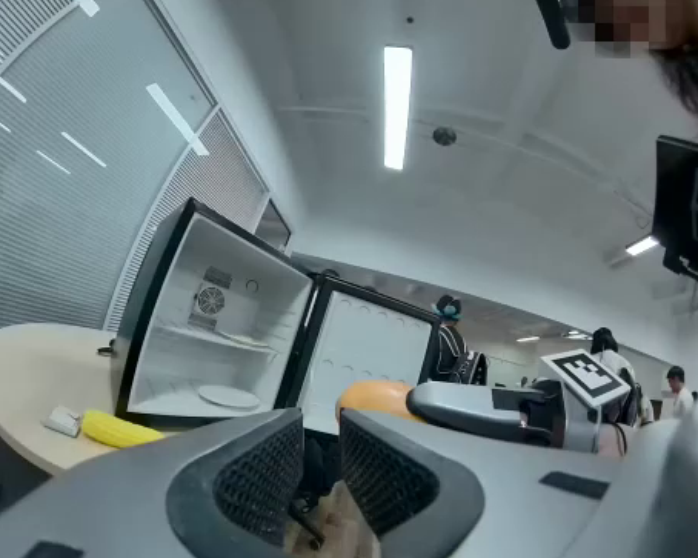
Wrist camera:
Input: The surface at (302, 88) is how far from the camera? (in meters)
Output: around 2.23 m
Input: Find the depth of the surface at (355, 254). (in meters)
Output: around 3.13 m
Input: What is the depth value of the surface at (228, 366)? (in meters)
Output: around 0.65 m
